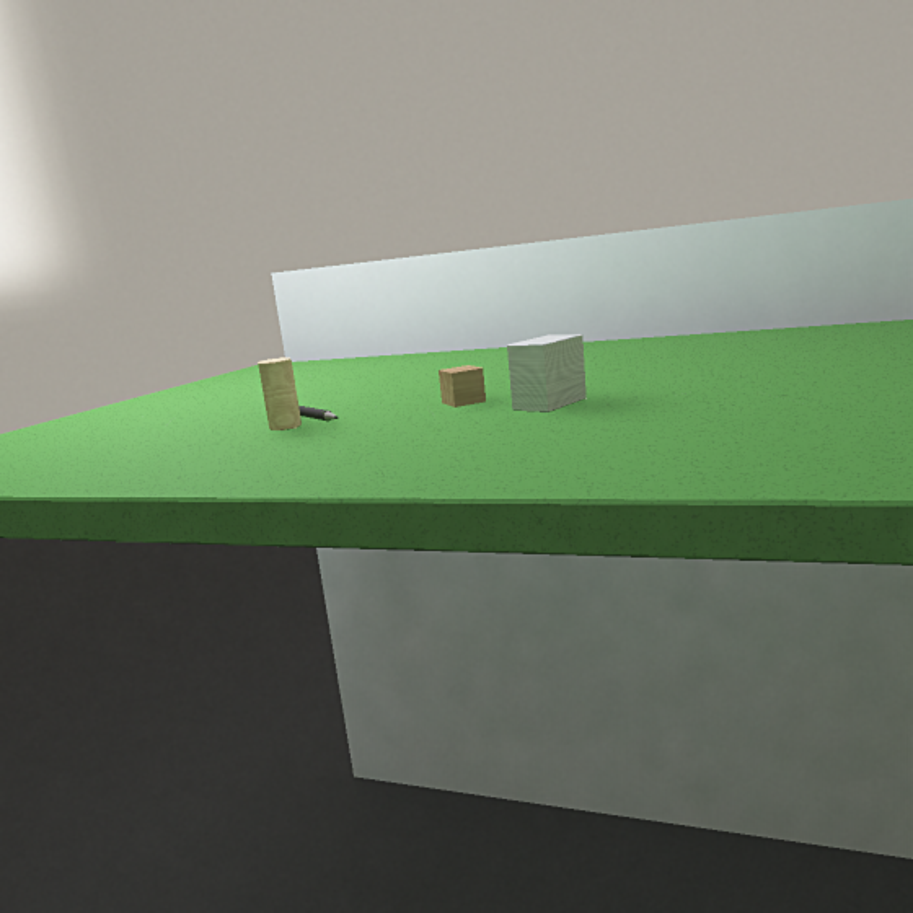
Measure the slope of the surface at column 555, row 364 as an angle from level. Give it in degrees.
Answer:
About 90°
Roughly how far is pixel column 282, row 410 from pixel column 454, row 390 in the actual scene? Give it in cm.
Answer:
About 14.6 cm
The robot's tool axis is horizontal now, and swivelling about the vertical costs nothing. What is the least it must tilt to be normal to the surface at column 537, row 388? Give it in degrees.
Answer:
About 0°
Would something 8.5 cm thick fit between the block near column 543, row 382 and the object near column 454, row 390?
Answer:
No
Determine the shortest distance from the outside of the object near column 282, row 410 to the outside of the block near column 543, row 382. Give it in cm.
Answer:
About 18.2 cm
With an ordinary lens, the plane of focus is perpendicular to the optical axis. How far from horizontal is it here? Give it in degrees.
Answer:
About 75°
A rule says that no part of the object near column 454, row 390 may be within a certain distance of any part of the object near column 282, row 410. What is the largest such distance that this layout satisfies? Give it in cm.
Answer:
About 12.6 cm
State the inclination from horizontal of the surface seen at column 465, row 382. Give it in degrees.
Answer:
About 90°
